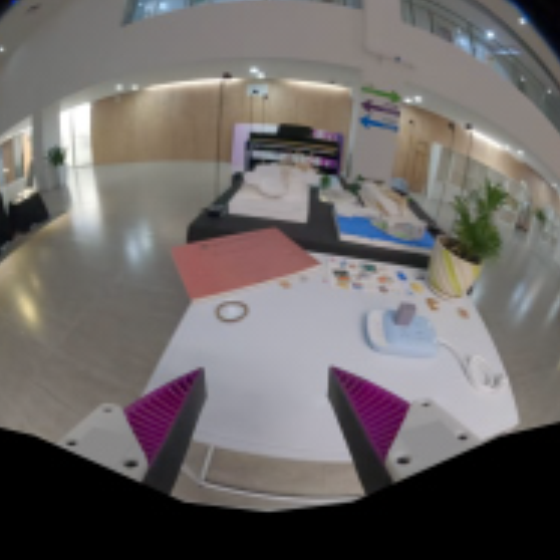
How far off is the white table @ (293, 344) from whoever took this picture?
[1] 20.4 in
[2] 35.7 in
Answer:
1
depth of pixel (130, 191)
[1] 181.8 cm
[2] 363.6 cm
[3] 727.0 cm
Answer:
2
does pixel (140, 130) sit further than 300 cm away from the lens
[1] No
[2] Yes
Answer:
2
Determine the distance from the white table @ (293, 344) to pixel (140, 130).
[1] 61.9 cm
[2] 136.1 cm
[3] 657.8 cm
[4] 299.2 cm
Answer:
3
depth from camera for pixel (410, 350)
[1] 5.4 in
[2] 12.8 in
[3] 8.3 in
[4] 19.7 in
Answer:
4
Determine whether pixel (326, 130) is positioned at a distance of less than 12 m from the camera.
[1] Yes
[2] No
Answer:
1
